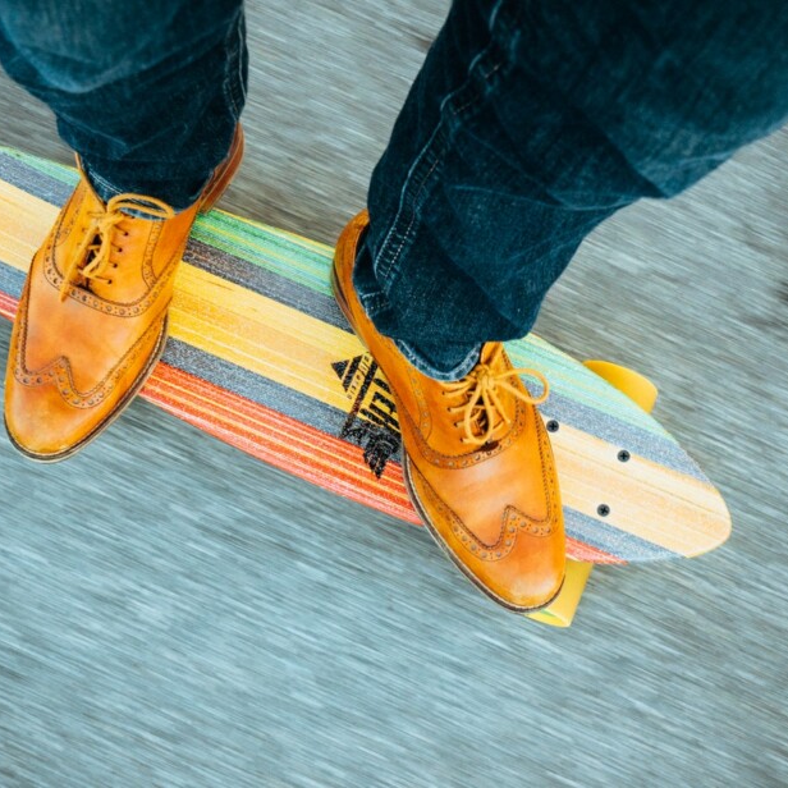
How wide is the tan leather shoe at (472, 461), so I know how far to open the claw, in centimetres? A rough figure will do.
10 cm
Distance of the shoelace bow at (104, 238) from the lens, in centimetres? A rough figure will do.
59 cm
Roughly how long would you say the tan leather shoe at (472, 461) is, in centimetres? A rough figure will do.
30 cm
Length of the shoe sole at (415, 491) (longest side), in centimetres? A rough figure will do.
29 cm
